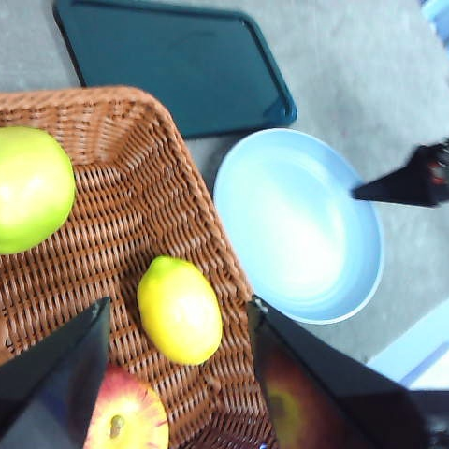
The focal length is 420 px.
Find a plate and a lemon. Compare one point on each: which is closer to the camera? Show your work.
Plate: at (295, 224), depth ≈ 46.4 cm
Lemon: at (180, 310), depth ≈ 27.8 cm
Comparison: 27.8 < 46.4
Answer: lemon
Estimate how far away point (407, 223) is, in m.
0.574
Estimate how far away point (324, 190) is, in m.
0.510
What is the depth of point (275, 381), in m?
0.107
